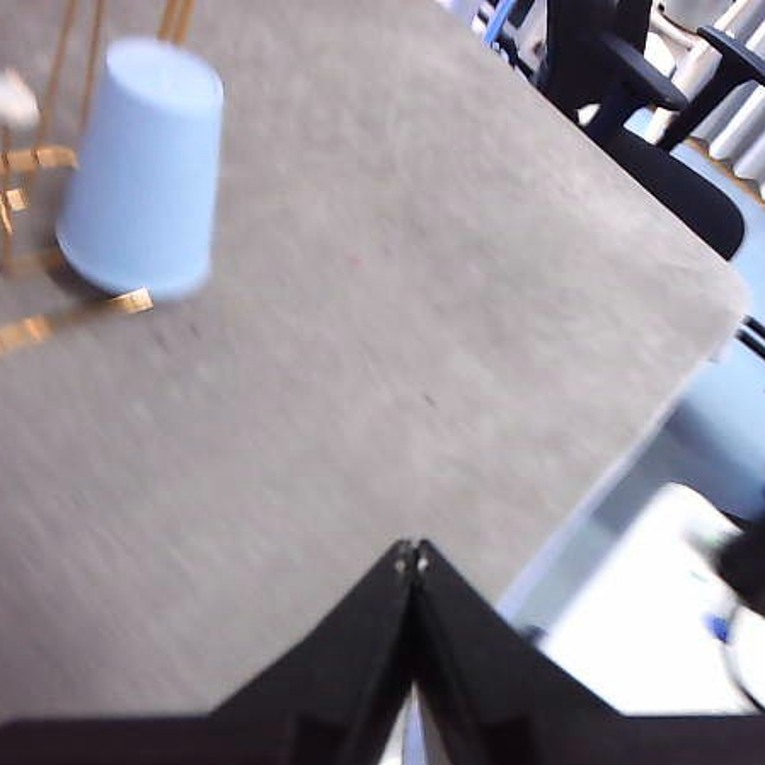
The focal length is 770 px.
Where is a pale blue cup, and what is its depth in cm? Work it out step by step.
Location: (135, 220)
Endpoints: (129, 291), (153, 40)
Span in pixels = sqrt((153 - 129)^2 + (291 - 40)^2) = 252 px
Real span ≈ 13.1 cm
Depth = focal length * real span / span in pixels = 770 * 13.1 / 252 = 40.0 cm
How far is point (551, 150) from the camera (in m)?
0.86
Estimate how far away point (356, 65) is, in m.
0.78
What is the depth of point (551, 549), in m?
0.51
